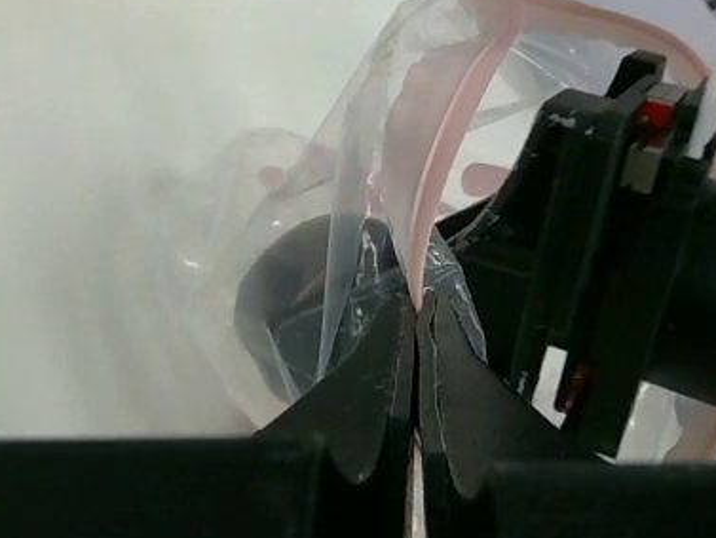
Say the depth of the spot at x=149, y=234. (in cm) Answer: 37.7 cm
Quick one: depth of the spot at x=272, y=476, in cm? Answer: 3.4 cm
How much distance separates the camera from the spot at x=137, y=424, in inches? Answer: 13.4 in
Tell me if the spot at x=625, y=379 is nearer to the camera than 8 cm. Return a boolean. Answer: false
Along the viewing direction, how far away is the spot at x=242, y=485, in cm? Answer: 3.4 cm
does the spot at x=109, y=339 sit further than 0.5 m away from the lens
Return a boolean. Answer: false
